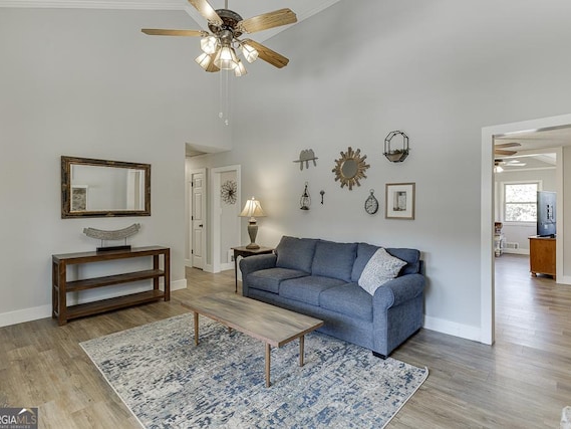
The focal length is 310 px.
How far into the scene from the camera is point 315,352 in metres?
2.89

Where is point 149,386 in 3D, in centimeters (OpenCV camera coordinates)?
(-104, 131, 237)

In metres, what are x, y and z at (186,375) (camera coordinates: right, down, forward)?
(-0.81, 1.31, 2.52)

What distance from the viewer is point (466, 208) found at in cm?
315

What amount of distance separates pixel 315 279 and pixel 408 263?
1086mm

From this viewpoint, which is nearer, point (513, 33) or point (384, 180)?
point (513, 33)

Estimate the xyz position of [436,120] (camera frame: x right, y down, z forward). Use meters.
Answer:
(1.67, -1.04, 3.34)

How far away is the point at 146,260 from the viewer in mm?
4823

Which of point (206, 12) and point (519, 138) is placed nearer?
point (206, 12)

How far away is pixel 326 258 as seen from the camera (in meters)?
3.95

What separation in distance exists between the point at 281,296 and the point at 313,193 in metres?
1.68

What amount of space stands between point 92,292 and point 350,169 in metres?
3.93

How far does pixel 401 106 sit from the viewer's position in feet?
11.8

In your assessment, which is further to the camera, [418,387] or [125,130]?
[125,130]

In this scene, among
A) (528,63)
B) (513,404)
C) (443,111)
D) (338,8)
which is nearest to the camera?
(513,404)

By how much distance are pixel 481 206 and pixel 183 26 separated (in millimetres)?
5088

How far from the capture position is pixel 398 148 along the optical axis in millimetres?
3639

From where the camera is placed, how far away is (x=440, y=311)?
3.36 m

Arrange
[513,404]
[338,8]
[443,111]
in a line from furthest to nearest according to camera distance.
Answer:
[338,8]
[443,111]
[513,404]

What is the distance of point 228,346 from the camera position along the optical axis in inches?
120

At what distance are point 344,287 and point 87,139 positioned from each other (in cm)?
386

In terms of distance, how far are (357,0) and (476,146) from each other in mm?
2557

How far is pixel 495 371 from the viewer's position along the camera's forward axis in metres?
2.53
